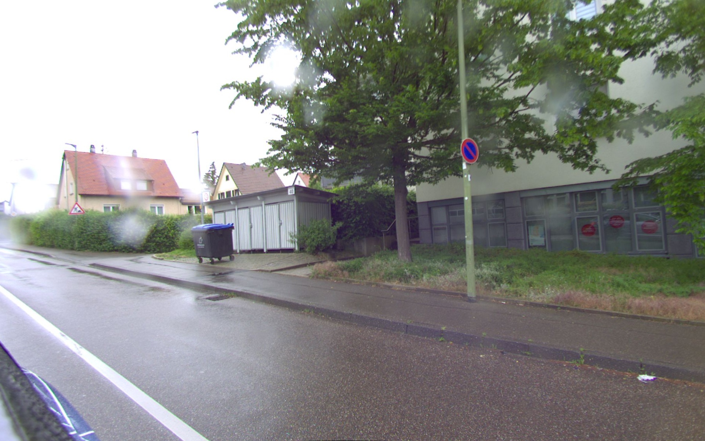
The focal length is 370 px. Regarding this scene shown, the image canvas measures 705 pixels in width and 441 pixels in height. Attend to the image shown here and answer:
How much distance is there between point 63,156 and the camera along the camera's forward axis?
40187 mm

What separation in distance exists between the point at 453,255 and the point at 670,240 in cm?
534

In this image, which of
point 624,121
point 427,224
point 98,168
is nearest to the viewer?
point 624,121

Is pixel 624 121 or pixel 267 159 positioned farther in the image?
pixel 267 159

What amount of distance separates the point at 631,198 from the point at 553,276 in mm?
4721

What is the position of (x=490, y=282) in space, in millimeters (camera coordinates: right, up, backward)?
(2661, -1142, -6796)

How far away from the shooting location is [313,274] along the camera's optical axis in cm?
887

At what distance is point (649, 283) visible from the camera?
19.4 feet

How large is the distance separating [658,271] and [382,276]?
17.2 ft

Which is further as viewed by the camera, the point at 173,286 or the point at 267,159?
the point at 267,159

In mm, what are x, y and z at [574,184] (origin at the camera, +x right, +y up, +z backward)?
(6488, 956, -10467)

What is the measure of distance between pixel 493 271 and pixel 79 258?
20331 mm

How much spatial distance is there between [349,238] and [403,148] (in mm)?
6515

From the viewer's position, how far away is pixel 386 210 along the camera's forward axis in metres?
14.6

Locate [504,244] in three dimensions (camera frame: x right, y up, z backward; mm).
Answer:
(5147, -805, -11999)

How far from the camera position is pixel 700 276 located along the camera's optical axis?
6.67 metres

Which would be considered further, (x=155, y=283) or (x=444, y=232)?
(x=444, y=232)

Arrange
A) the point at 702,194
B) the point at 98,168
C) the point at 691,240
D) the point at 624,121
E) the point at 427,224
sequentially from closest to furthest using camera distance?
the point at 702,194
the point at 624,121
the point at 691,240
the point at 427,224
the point at 98,168

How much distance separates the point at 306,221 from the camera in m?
13.0

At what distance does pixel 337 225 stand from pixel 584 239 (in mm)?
7367

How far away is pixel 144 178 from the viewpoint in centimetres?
4280

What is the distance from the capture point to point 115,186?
1567 inches

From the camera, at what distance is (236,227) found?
14780 mm
